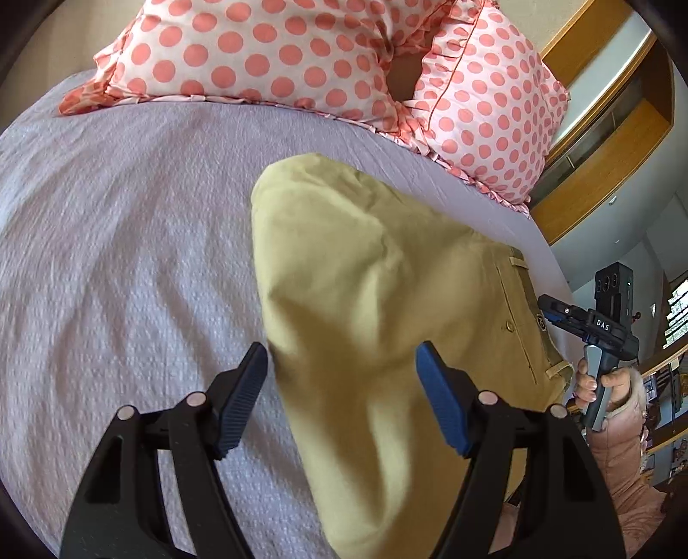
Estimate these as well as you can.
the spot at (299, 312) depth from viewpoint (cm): 13.0
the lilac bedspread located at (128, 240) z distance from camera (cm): 11.7
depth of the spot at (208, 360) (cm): 11.4
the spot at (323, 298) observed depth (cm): 13.8
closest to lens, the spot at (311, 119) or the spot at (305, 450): spot at (305, 450)
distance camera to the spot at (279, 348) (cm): 12.1
